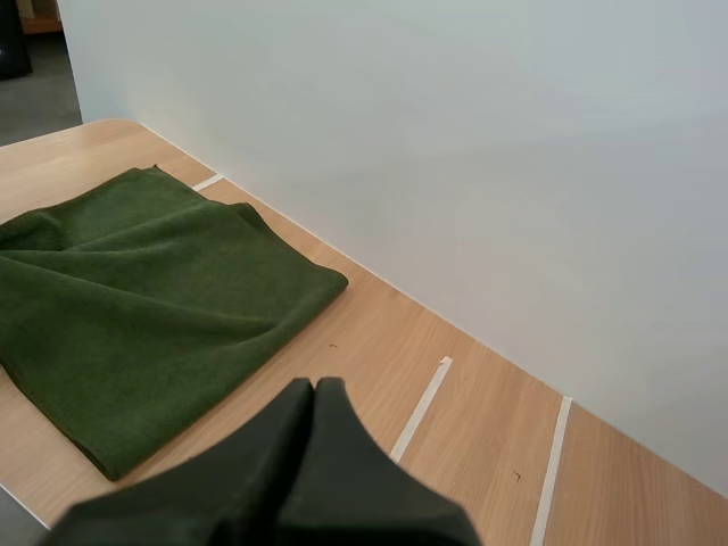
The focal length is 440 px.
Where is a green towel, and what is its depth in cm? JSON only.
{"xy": [148, 292], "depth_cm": 50.6}
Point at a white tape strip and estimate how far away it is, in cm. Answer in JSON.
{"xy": [430, 391], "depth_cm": 53.4}
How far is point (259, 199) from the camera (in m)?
0.69
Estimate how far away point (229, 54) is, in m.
0.57
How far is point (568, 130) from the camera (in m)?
0.42
